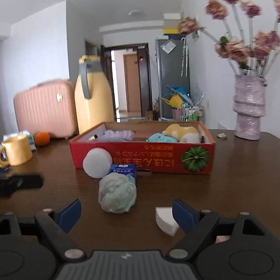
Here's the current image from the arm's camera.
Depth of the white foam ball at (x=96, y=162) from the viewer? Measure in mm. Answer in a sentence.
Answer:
From the lens, the white foam ball at (x=96, y=162) is about 357 millimetres away.
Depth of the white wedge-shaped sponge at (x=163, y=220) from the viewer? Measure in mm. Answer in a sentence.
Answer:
From the lens, the white wedge-shaped sponge at (x=163, y=220) is about 219 millimetres away.
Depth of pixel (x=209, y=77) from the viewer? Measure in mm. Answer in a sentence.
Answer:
From the lens, pixel (x=209, y=77) is about 1813 millimetres away.
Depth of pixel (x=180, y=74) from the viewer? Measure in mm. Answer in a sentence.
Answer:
From the lens, pixel (x=180, y=74) is about 3002 millimetres away.
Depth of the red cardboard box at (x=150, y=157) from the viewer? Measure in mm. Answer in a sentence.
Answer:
From the lens, the red cardboard box at (x=150, y=157) is about 375 millimetres away.
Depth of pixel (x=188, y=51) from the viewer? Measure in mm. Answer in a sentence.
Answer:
From the lens, pixel (x=188, y=51) is about 2817 millimetres away.
